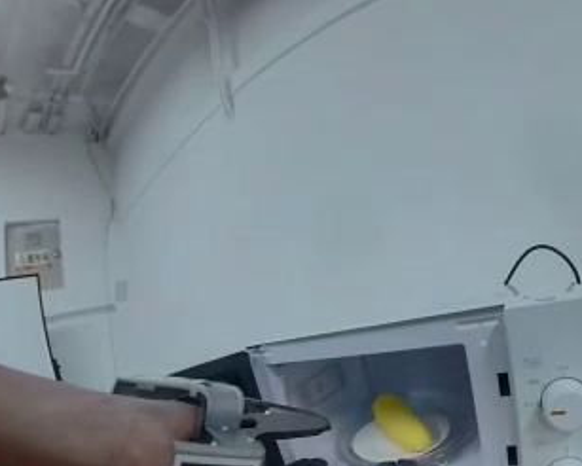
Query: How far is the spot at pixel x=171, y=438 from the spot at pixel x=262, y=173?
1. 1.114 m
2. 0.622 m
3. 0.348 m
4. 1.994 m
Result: 1. 1.114 m
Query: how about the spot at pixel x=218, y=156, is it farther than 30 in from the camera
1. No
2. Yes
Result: 2. Yes
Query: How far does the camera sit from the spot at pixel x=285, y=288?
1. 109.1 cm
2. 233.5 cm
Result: 1. 109.1 cm
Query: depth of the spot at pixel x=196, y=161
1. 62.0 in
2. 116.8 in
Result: 1. 62.0 in
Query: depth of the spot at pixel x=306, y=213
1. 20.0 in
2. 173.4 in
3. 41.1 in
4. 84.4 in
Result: 3. 41.1 in
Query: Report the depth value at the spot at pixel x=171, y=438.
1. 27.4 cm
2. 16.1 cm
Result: 2. 16.1 cm
